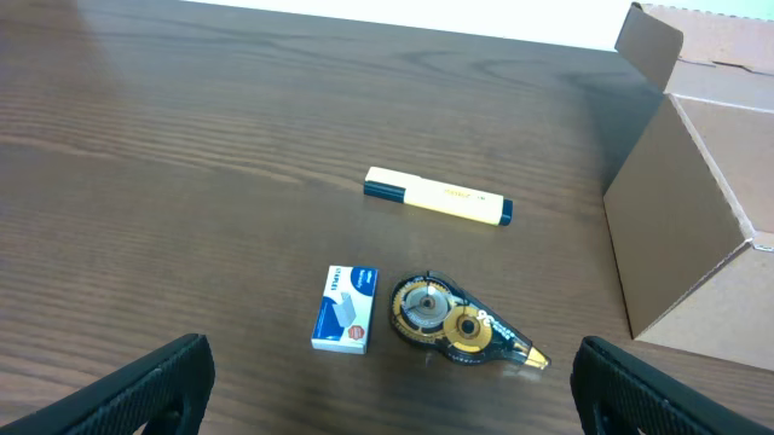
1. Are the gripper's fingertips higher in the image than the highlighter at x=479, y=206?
No.
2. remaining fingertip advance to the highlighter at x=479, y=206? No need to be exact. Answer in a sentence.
The highlighter is 204mm ahead.
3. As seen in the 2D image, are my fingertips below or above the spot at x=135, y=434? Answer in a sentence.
The fingertips appear above the spot at x=135, y=434 in the 2D image.
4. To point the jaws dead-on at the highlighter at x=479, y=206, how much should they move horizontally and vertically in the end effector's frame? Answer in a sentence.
You'd move 69mm right and 52mm down.
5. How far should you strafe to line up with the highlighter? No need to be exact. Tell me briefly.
69mm right, roughly.
